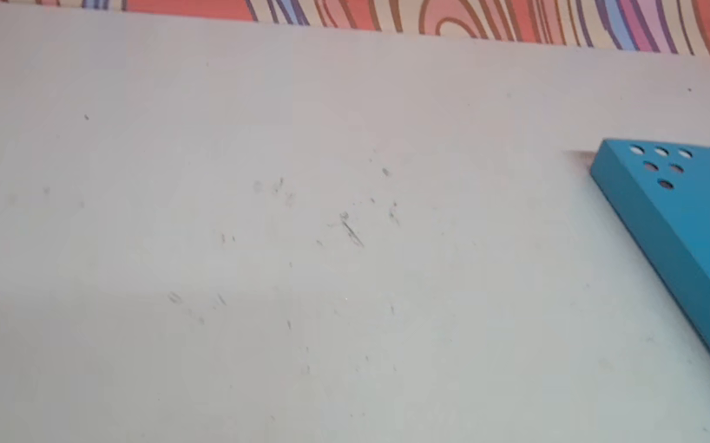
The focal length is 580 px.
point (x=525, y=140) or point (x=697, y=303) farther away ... Point (x=525, y=140)
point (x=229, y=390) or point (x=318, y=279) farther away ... Point (x=318, y=279)
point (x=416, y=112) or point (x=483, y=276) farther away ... Point (x=416, y=112)
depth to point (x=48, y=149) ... 27.7cm
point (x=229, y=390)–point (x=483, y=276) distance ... 12.4cm
